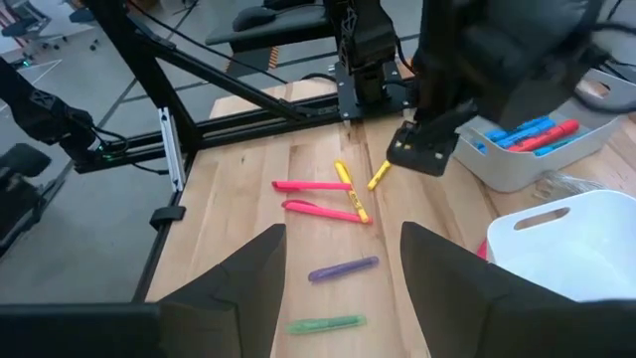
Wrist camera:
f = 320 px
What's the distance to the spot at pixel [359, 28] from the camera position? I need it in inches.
18.5
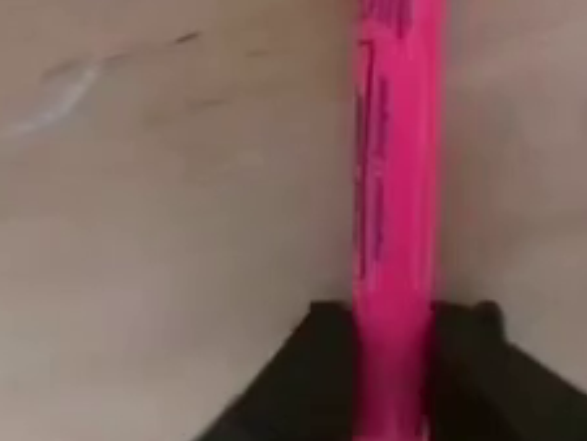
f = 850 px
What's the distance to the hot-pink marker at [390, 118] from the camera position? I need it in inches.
3.7
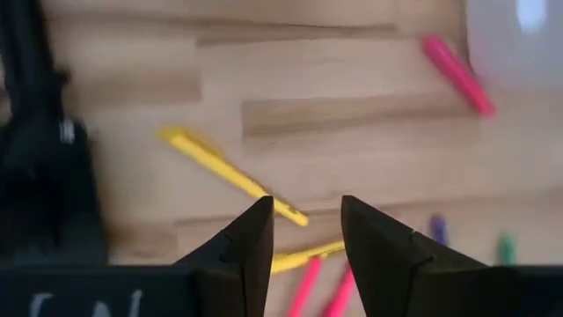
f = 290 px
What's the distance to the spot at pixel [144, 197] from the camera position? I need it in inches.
8.9
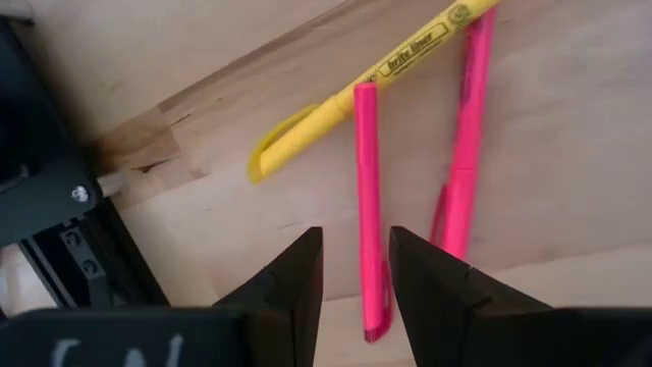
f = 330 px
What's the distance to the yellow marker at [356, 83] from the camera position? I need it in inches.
5.3
